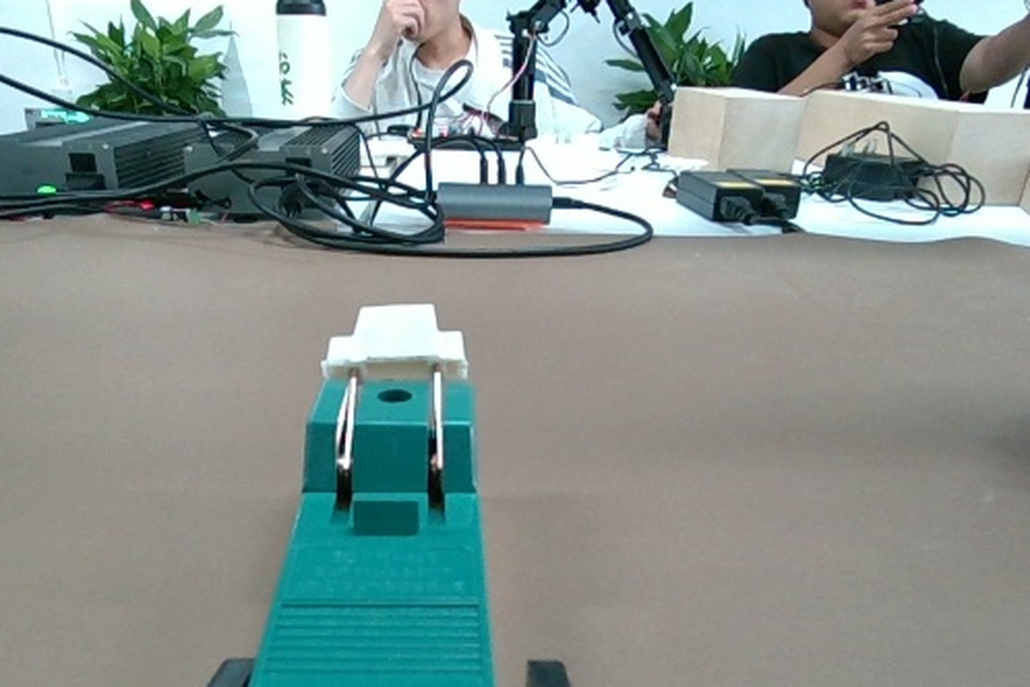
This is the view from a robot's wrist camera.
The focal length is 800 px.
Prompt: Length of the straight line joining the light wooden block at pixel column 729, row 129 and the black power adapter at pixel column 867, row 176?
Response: 8 inches

